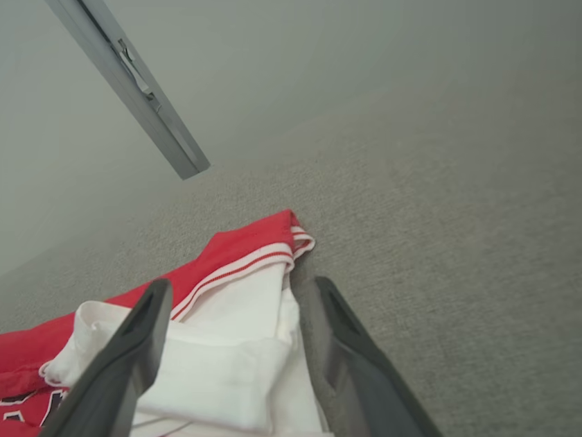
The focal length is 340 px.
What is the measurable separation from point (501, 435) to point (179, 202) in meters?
0.300

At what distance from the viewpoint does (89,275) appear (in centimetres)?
29.4

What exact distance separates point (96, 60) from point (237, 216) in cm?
48.2

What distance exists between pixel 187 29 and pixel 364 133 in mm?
408

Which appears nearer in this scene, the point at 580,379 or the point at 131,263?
the point at 580,379

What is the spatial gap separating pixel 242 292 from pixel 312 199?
0.099 metres

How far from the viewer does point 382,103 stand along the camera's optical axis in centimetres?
32.2

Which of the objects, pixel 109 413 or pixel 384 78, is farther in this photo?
pixel 384 78

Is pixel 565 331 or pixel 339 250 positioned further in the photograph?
pixel 339 250

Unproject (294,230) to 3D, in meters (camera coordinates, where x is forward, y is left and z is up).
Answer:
(0.204, -0.001, -0.007)

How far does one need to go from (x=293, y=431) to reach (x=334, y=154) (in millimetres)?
209

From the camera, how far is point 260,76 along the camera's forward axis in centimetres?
59.7

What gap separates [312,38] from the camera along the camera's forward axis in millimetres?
566

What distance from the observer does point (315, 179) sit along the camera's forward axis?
261mm

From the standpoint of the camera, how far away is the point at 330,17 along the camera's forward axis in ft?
1.808

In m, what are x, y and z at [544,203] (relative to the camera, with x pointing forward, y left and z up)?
(0.174, -0.115, 0.006)

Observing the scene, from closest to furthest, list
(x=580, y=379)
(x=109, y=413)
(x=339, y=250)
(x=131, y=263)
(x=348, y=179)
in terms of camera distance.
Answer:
(x=109, y=413), (x=580, y=379), (x=339, y=250), (x=348, y=179), (x=131, y=263)

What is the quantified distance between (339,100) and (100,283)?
0.501 meters

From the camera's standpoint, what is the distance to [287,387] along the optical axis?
0.401 ft

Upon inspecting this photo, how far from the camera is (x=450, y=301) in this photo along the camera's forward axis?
15.2cm

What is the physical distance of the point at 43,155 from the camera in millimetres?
638

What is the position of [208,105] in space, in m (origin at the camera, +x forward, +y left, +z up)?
(0.620, 0.149, 0.202)

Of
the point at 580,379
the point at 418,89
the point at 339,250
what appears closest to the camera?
the point at 580,379
